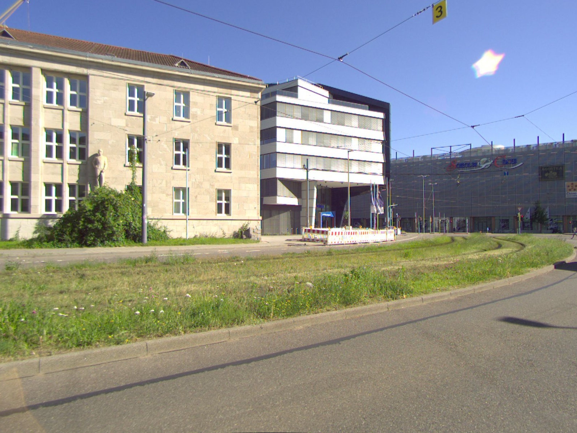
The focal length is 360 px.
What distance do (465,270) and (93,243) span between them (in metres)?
18.4

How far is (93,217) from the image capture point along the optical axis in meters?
18.8

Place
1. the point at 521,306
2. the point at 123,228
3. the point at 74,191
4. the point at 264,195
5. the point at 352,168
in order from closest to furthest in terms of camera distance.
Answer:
1. the point at 521,306
2. the point at 123,228
3. the point at 74,191
4. the point at 264,195
5. the point at 352,168

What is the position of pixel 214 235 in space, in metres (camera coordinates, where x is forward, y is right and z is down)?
(27.08, -5.77, 1.43)

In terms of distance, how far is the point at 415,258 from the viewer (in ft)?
47.0

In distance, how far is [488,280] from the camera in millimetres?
8862

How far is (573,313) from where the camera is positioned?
6.17 metres

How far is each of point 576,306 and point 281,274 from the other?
19.6 ft

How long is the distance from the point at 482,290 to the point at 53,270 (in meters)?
11.1

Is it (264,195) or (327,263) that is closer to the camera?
(327,263)

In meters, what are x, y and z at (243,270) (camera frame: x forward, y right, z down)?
(9.59, -1.24, 1.42)

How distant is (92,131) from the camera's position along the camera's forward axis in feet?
78.3

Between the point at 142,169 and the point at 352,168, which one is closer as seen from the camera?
the point at 142,169

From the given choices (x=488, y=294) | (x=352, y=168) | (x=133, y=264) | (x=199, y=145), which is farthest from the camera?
(x=352, y=168)

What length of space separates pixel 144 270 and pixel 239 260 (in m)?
4.44

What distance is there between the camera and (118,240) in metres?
20.1

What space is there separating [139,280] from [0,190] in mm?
26506

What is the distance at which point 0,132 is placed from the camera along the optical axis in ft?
71.8

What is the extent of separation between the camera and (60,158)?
23175 mm

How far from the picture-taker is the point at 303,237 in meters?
29.0

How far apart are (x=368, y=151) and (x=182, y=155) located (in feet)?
122

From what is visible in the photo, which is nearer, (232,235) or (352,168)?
(232,235)

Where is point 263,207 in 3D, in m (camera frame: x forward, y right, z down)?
(54.47, -3.84, -1.29)
